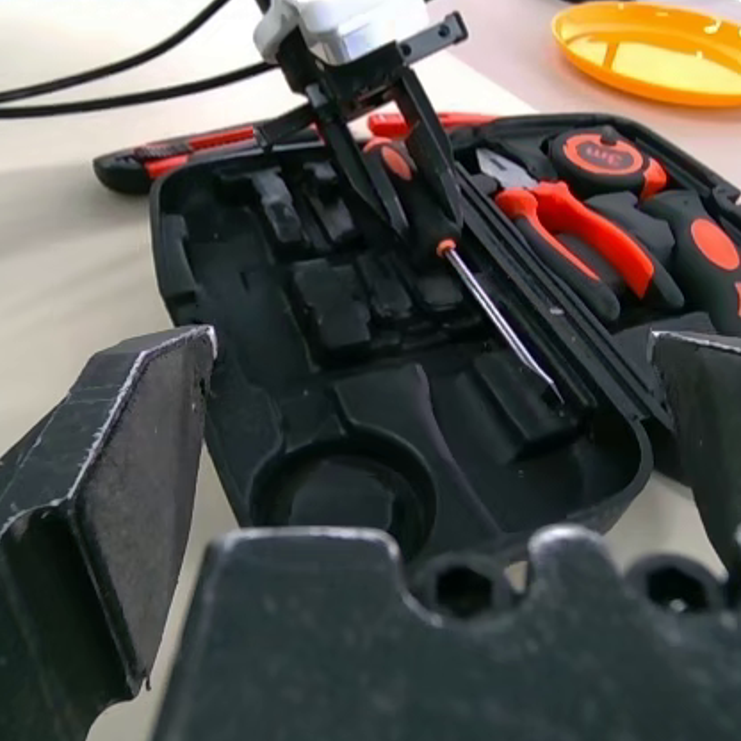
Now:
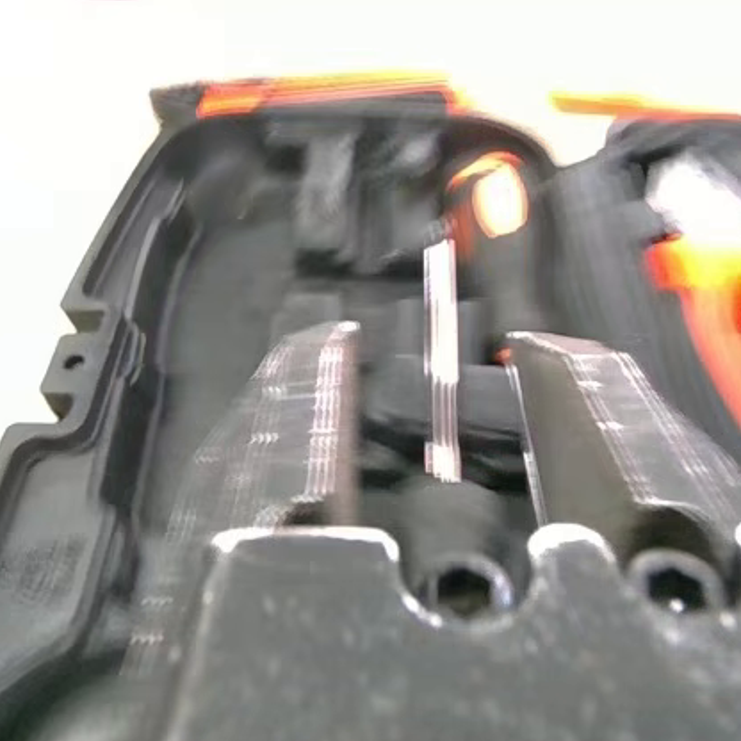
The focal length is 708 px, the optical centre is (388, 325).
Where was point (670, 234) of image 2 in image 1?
[501, 188]
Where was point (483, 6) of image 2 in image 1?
hidden
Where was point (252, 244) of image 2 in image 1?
[237, 249]
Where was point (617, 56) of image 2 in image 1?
hidden
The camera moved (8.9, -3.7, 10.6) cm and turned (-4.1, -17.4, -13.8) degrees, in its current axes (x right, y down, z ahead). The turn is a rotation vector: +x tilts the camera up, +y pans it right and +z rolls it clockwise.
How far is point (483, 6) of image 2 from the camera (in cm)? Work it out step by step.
In image 1: hidden, so can't triangulate
Estimated depth ≈ 39.9 cm
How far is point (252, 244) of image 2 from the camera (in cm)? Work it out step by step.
In image 1: (237, 249)
Lens distortion: small
Without the rotation = (237, 249) rotated by (4.1, 17.4, 13.8) degrees = (481, 191)
Shift in x = 481 - 252 = 229 px
Pixels from centre = 481 - 388 = 93 px
Depth = (focal length × move right - pixels from centre × move ahead) / shift = (708 × 8.9 - 93 × 10.6) / 229 = (6301.2 - 985.8) / 229 = 5315.4 / 229 = 23.2 cm
